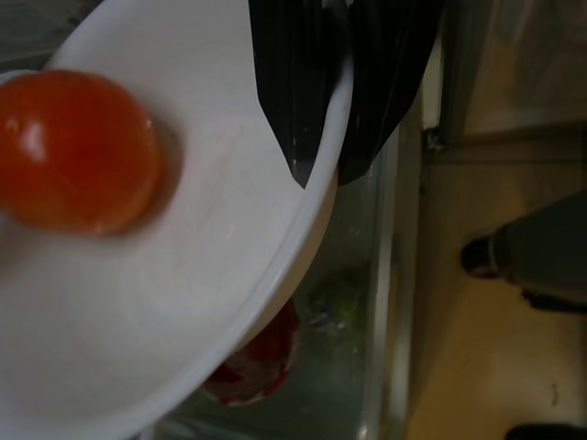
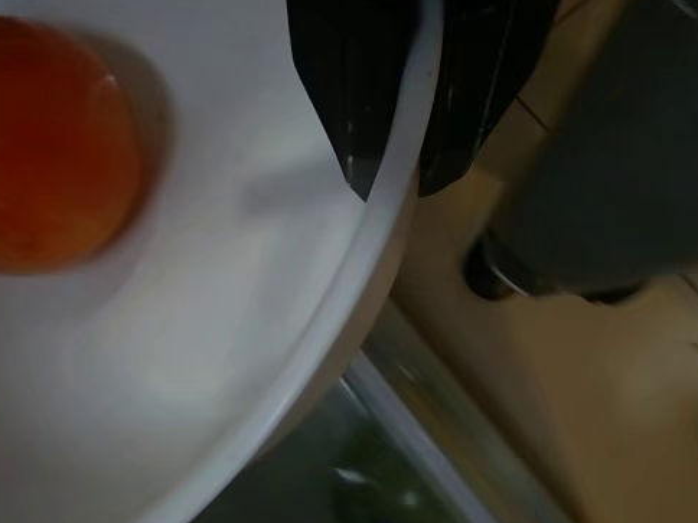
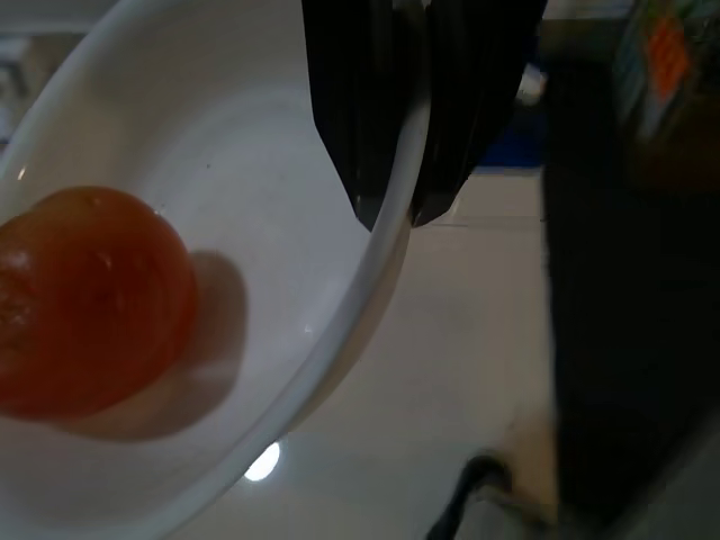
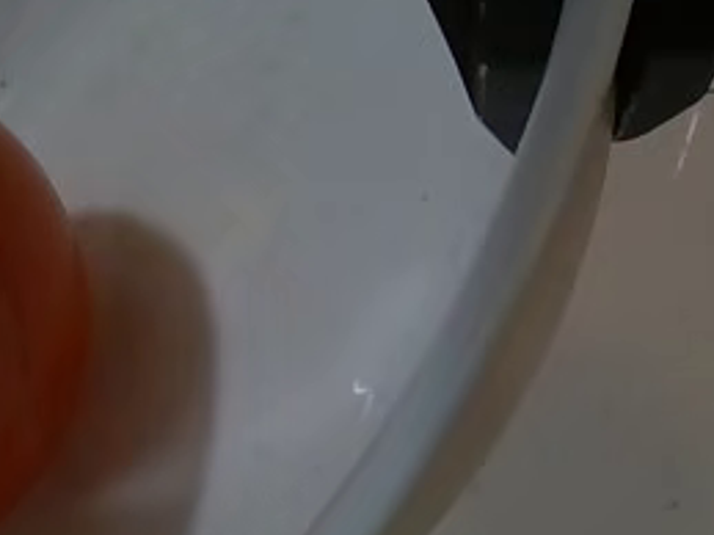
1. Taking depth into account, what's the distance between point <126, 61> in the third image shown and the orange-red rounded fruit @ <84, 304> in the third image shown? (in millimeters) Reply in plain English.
98 millimeters
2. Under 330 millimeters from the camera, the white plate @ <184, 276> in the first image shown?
yes
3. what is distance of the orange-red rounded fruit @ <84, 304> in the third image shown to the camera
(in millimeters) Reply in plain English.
113 millimeters or so.
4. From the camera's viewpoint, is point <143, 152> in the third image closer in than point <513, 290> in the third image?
yes
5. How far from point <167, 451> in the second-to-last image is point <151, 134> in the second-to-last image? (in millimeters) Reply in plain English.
It's about 115 millimeters.
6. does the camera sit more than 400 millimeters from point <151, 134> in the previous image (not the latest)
no
